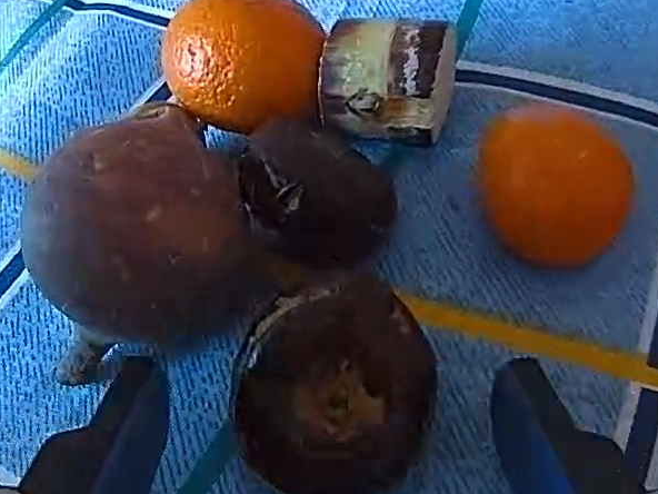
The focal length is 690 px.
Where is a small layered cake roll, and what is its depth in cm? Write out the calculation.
Pixel: (388, 92)
Edges: (382, 140), (390, 20)
Size in pixels = √((390 − 382)² + (140 − 20)²) = 120 px
Real size ≈ 3.0 cm
Distance from the camera = focal length × real size ÷ size in pixels = 690 × 3.0 ÷ 120 = 17.2 cm
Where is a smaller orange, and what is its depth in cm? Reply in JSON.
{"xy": [555, 187], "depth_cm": 13.8}
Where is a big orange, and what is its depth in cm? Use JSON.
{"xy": [243, 59], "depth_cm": 16.8}
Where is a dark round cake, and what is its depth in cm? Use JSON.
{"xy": [336, 398], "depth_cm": 11.4}
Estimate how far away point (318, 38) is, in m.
0.174
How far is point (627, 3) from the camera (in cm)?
19.9
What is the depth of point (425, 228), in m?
0.164
